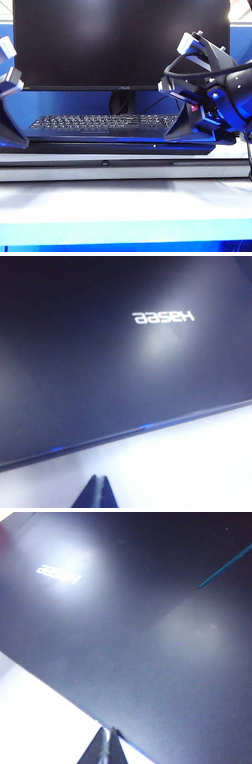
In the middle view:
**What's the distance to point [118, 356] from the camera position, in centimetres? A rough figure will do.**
Maybe 15 cm.

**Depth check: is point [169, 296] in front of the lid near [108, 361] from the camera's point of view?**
No.

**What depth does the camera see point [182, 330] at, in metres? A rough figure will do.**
Its depth is about 0.18 m.

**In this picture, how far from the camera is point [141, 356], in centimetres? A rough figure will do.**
It's roughly 16 cm from the lens.

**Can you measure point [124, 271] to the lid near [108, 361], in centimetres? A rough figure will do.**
Around 10 cm.

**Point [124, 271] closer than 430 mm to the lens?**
Yes.

